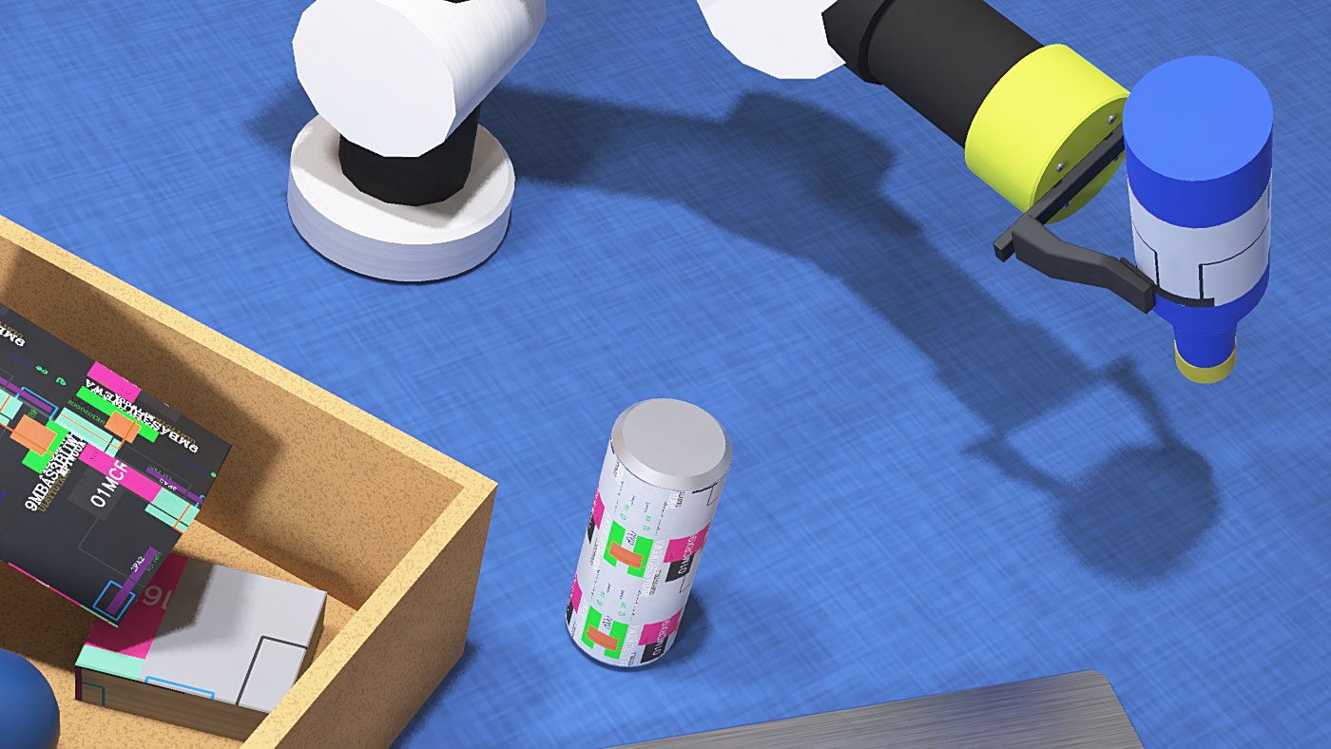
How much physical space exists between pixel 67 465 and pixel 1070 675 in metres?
0.478

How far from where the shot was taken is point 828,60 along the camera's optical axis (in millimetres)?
1064

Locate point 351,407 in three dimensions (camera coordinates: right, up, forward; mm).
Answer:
(-134, -14, 897)

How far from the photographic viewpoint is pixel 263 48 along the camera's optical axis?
4.081 feet

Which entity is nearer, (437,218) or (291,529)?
(291,529)

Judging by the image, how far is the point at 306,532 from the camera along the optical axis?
95.1 cm

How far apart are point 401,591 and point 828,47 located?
386mm

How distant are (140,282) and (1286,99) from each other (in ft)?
2.539

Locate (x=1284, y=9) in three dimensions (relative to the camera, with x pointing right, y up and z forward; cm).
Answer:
(43.9, 25.9, 149.3)

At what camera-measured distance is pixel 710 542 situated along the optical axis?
1.043 metres

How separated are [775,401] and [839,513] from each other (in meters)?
0.080

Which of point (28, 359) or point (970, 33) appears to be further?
point (970, 33)

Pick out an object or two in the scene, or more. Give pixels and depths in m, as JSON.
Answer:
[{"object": "bottle", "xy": [1201, 201], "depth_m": 0.868}]

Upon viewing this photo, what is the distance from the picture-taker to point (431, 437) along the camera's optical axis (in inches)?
41.55

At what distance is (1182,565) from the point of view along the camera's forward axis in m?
1.094

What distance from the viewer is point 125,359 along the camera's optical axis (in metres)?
0.938

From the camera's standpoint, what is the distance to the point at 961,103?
39.58 inches
